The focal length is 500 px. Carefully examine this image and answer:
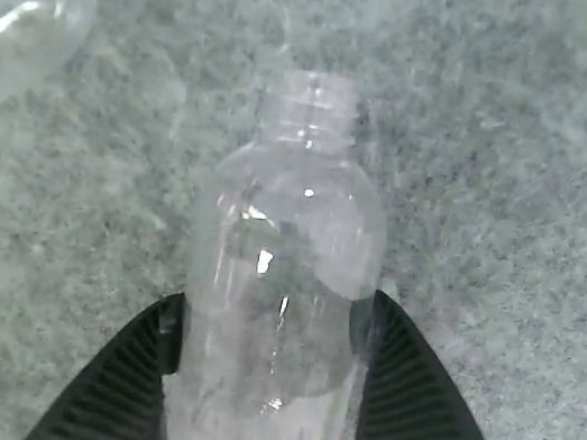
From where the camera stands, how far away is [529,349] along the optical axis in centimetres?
14.9

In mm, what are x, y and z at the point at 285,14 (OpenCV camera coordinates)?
(-2, -47, 116)

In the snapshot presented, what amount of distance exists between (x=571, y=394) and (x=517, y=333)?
0.030 m

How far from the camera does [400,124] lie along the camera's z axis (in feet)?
0.413

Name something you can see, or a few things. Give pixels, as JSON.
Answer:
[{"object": "clear bottle", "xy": [277, 239]}]

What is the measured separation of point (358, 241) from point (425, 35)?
5.1 cm

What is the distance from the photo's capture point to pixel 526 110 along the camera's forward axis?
12.8 centimetres

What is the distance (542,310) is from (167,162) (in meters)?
0.111

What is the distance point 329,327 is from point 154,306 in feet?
0.148

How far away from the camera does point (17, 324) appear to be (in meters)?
0.129

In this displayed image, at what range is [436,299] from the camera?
0.461 ft

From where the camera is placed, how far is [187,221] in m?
0.126

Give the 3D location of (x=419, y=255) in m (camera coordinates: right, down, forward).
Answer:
(0.034, 0.010, 0.136)

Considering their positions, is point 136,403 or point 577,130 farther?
point 577,130

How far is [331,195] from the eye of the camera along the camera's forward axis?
0.396 ft

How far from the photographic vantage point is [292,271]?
125mm

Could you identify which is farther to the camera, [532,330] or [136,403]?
[532,330]
